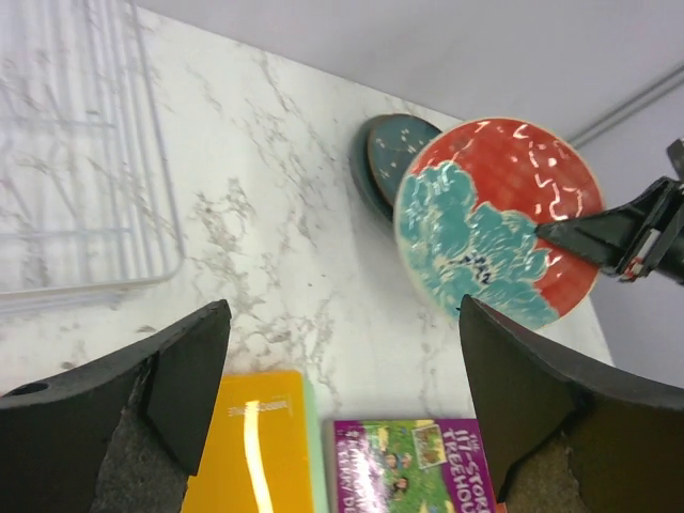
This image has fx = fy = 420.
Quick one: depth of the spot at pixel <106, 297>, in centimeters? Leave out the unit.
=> 35.7
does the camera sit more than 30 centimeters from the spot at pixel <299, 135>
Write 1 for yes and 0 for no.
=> 1
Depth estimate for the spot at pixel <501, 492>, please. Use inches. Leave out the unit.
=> 4.3
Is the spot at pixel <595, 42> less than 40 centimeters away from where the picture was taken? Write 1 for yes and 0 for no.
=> 0
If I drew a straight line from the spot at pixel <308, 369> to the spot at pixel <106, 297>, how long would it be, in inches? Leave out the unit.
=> 7.8
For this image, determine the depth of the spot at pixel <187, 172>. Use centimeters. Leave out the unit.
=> 44.4
